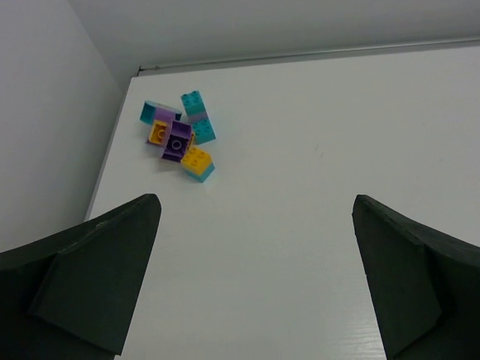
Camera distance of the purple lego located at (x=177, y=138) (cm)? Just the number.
47
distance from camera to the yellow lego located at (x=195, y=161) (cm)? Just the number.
47
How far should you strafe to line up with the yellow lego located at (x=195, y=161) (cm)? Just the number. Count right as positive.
-10
